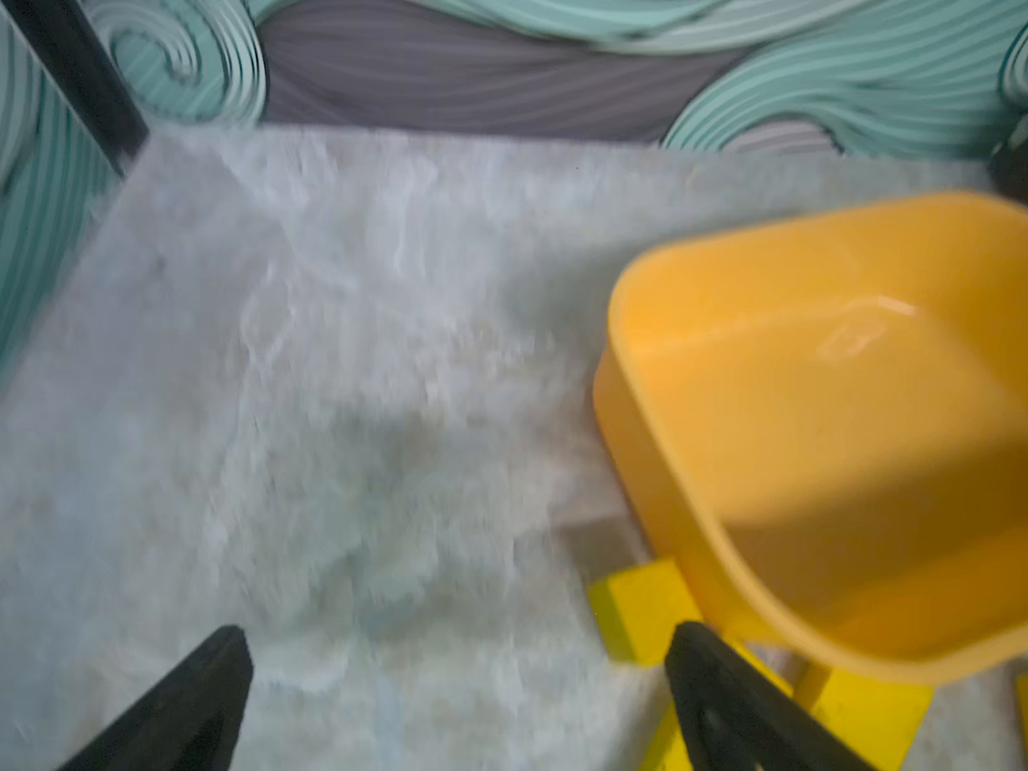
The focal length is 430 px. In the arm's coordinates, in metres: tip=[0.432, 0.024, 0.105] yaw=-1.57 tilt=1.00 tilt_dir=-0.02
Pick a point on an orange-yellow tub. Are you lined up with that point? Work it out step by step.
Orange-yellow tub: pixel (841, 376)
Where the gripper would land, going straight down: (455, 648)
Offset right in the image: about 0.208 m
Offset up in the image: about 0.118 m
Image right, in the arm's axes = (cos(yaw), sin(yaw)) = (cos(-1.57), sin(-1.57)) = (0.001, -1.000)
Image up, in the arm's axes = (-sin(yaw), cos(yaw)) = (1.000, 0.001)
Move = offset right * image right + offset up * image up = 0.208 * (0.001, -1.000) + 0.118 * (1.000, 0.001) = (0.118, -0.208) m
Goal = tip + move = (0.432, 0.024) + (0.118, -0.208) = (0.550, -0.184) m
Distance to move = sqrt(0.118^2 + (-0.208)^2) = 0.239 m
Lined up (within 0.02 m)? 0.239 >= 0.02, so no
